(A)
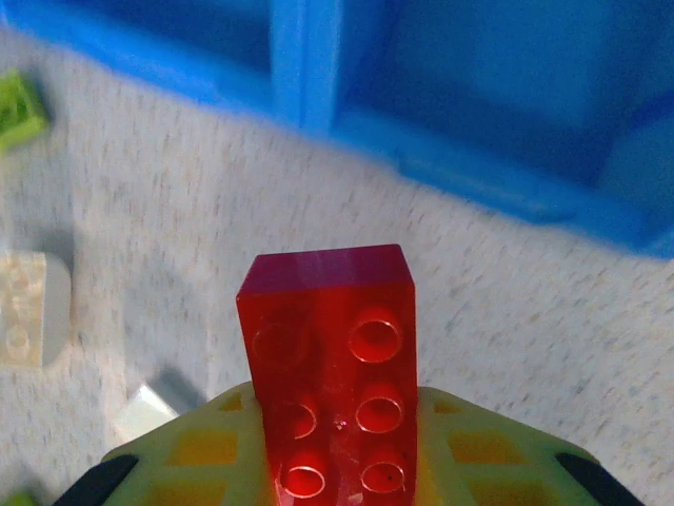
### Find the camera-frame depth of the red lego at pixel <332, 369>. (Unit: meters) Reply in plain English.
It's about 0.08m away.

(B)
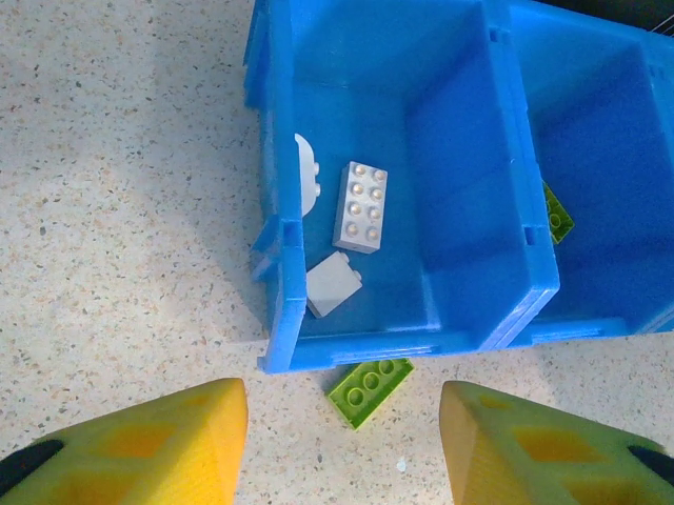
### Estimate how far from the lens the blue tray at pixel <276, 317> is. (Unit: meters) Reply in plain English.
Its depth is about 0.20m.

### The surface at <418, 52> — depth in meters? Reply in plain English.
0.31m, roughly.

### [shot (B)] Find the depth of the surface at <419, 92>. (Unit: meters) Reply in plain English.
0.34m, roughly.

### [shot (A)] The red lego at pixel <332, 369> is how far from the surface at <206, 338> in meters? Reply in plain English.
About 0.17m.

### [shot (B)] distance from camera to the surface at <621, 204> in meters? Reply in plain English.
Somewhere near 0.33m.

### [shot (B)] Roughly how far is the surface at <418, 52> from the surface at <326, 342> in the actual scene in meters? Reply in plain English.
0.23m or so.

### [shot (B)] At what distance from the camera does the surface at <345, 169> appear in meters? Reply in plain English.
Looks like 0.32m.

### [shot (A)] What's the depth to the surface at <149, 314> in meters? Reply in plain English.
I'd say 0.24m.

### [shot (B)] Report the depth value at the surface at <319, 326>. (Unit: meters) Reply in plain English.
Roughly 0.30m.

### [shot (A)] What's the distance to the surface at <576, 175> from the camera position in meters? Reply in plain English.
The surface at <576, 175> sits about 0.21m away.

